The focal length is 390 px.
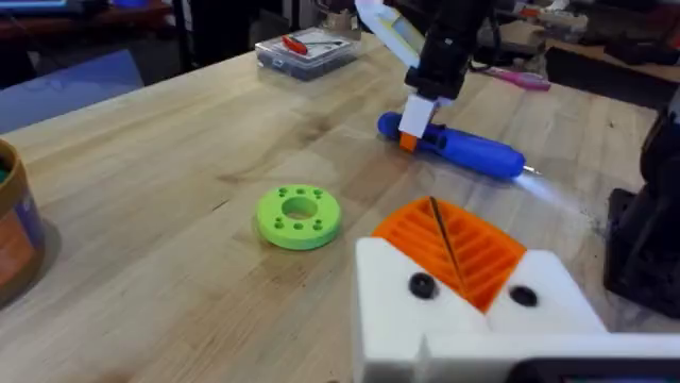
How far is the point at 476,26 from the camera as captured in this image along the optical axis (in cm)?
44.4

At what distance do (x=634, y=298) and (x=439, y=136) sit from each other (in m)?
0.28

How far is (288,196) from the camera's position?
0.42 metres

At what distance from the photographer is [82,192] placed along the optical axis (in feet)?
1.40

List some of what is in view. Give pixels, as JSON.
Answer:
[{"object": "clear case", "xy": [310, 55]}]

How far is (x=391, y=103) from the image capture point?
2.240ft

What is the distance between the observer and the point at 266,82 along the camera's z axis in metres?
0.71

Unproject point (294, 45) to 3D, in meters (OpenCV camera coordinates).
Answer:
(-0.080, -0.285, 0.736)

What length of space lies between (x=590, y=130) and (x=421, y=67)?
39.2 centimetres

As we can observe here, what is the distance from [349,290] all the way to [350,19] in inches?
30.20

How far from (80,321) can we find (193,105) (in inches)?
15.35

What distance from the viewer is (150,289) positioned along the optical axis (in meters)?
0.33

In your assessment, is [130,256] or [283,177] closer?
[130,256]

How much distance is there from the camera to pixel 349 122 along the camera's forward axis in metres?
0.61

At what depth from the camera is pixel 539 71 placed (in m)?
1.36

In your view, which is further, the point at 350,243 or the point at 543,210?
the point at 543,210

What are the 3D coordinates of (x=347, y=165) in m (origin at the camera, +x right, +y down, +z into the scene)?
(0.015, -0.040, 0.517)

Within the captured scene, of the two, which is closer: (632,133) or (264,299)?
(264,299)
